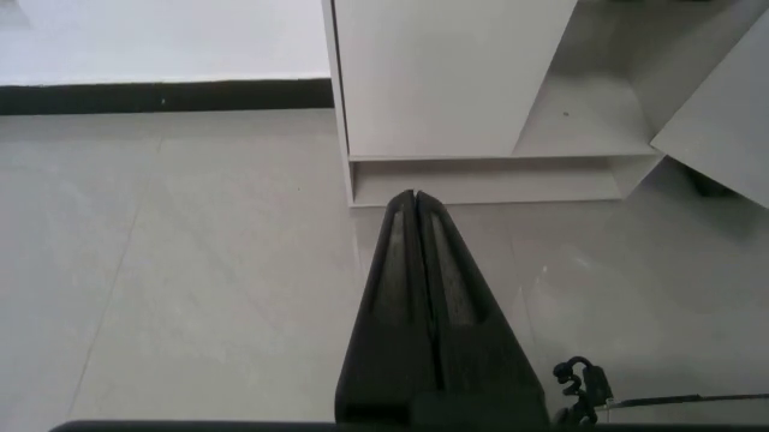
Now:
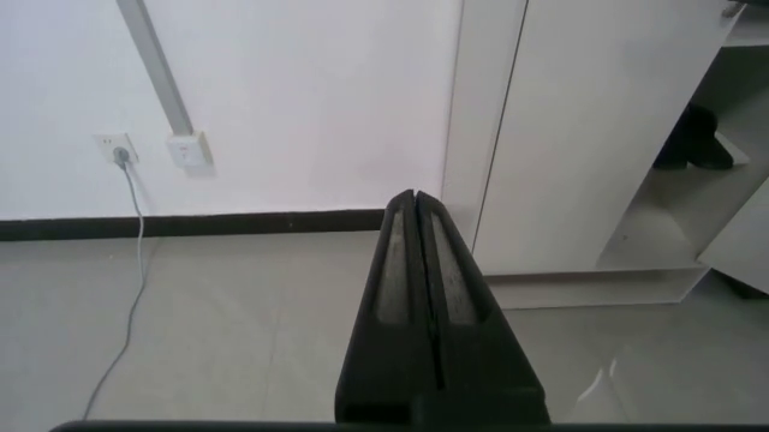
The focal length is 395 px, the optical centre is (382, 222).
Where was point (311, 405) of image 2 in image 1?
[155, 311]
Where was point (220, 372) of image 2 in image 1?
[51, 273]
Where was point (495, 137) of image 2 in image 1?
out of view
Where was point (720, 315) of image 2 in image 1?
[672, 215]
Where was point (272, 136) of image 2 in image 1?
out of view
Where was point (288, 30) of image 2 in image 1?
out of view
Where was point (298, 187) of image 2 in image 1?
[154, 47]
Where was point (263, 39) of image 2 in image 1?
out of view
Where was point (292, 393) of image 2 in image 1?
[134, 297]
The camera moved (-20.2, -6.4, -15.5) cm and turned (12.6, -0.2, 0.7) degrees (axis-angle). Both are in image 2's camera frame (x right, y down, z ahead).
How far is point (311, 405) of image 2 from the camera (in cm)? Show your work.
Match in image 1: (155, 311)
Lens distortion: small
With the camera's turn undone = (155, 311) rotated by (-12.6, 0.2, -0.7) degrees = (141, 411)
Shift in x = 141 − 311 = -170 px
Pixels from centre = 141 − 382 = -241 px
Depth = (focal length × move right − pixels from centre × move ahead) / shift = (395 × (-20.2) − (-241) × (-15.5)) / (-170) = (-7979 − 3735.5) / (-170) = -11714.5 / (-170) = 68.9 cm
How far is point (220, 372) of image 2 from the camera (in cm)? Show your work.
Match in image 1: (51, 273)
Lens distortion: small
With the camera's turn undone = (51, 273) rotated by (-12.6, 0.2, -0.7) degrees = (36, 370)
Shift in x = 36 − 220 = -184 px
Pixels from centre = 36 − 382 = -346 px
Depth = (focal length × move right − pixels from centre × move ahead) / shift = (395 × (-20.2) − (-346) × (-15.5)) / (-184) = (-7979 − 5363) / (-184) = -13342 / (-184) = 72.5 cm
